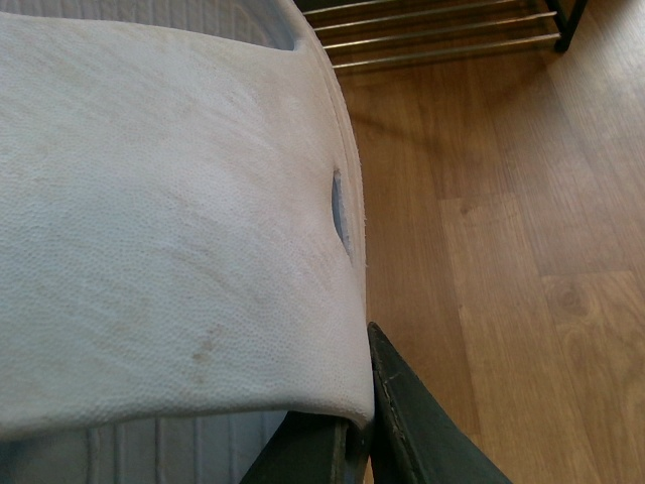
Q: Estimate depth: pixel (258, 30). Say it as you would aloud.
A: Eleven centimetres.
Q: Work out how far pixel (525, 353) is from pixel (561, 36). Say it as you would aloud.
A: Forty-seven centimetres.
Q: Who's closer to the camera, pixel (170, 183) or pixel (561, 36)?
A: Pixel (170, 183).
